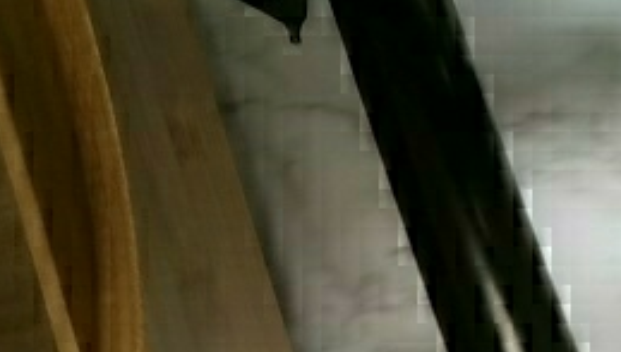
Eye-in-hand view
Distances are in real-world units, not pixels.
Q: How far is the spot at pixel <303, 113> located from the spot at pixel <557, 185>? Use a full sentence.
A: From the spot at pixel <303, 113> to the spot at pixel <557, 185> it is 7.8 cm.
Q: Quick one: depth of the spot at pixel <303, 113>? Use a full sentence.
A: By my estimate, the spot at pixel <303, 113> is 22.5 cm from the camera.
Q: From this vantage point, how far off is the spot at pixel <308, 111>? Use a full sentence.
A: The spot at pixel <308, 111> has a depth from the camera of 22.5 cm.
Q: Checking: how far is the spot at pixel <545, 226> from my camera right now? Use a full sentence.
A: The distance between the lens and the spot at pixel <545, 226> is 21.2 cm.
